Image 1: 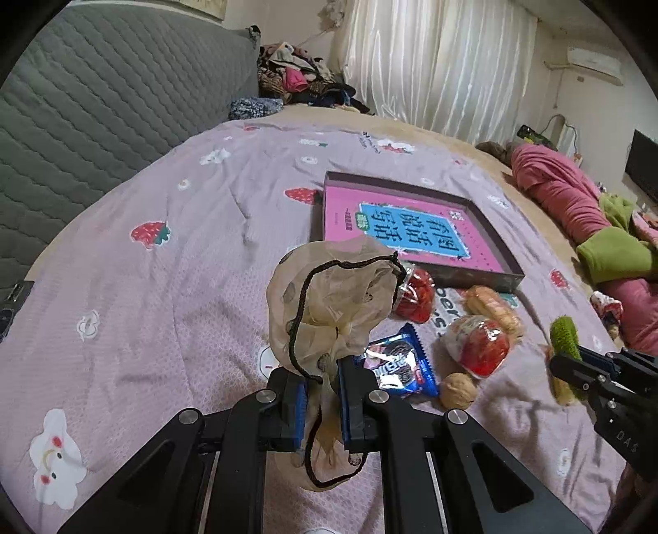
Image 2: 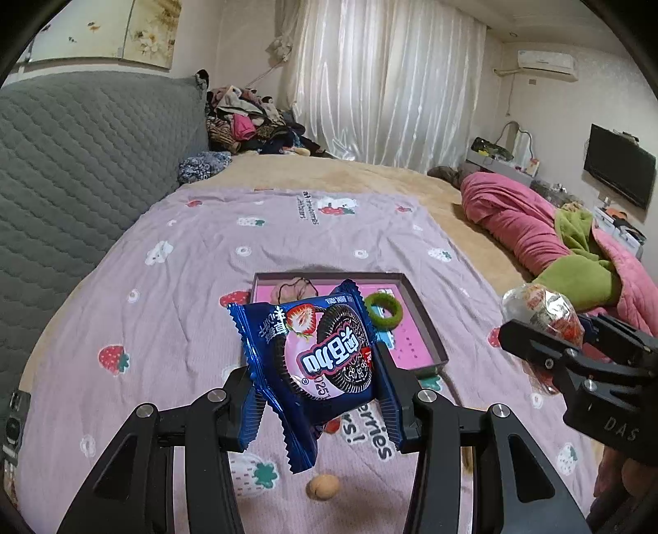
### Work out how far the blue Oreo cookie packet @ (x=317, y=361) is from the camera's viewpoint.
It's about 3.6 inches away.

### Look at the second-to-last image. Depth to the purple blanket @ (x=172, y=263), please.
Estimated at 10.0 inches.

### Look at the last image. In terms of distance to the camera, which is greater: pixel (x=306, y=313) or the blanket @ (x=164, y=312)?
My answer is the blanket @ (x=164, y=312).

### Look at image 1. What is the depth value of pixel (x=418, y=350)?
The depth is 8.1 inches.

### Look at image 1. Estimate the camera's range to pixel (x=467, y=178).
I'd say 24.9 inches.

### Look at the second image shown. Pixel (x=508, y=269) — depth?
Estimated at 26.5 inches.

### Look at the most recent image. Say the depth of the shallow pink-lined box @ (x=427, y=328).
The depth is 16.8 inches.

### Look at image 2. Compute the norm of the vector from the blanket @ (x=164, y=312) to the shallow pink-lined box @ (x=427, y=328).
Around 18.8 inches.

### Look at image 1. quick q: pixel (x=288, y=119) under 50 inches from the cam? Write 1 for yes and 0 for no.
1

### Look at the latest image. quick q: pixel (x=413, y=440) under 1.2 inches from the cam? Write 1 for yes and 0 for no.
0

